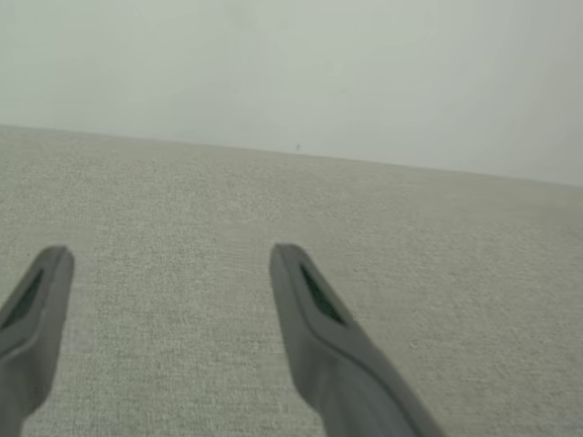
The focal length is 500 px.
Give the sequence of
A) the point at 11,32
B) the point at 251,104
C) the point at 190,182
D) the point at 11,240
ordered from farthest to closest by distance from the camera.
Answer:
the point at 251,104 → the point at 11,32 → the point at 190,182 → the point at 11,240

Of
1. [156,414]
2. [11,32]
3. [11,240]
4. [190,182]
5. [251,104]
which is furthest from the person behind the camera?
[251,104]

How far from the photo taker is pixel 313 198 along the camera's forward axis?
392 millimetres

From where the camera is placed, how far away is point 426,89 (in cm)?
80.8

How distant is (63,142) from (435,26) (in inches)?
22.51

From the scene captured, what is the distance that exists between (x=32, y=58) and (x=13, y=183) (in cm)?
39.6

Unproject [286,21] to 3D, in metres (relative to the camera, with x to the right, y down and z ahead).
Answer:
(-0.005, -0.272, 0.691)

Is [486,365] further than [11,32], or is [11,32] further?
[11,32]

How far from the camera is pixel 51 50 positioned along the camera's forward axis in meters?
0.62

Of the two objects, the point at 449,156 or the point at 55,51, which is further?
the point at 449,156

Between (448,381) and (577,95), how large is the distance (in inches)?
29.87

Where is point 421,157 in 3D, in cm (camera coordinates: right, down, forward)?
(20.0, -9.9, 86.4)

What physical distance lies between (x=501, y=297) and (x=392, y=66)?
512 millimetres

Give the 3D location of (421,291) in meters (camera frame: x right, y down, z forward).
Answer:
(0.072, 0.042, 0.319)

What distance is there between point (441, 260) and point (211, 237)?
0.15 meters

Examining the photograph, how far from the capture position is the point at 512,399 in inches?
10.78

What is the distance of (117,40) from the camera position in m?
0.64

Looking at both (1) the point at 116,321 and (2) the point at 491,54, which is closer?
(1) the point at 116,321

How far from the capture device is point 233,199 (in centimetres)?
36.1

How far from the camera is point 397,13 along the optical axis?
2.393ft

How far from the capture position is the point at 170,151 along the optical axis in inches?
16.35

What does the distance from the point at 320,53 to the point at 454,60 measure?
0.663 feet

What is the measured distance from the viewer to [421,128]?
0.85m
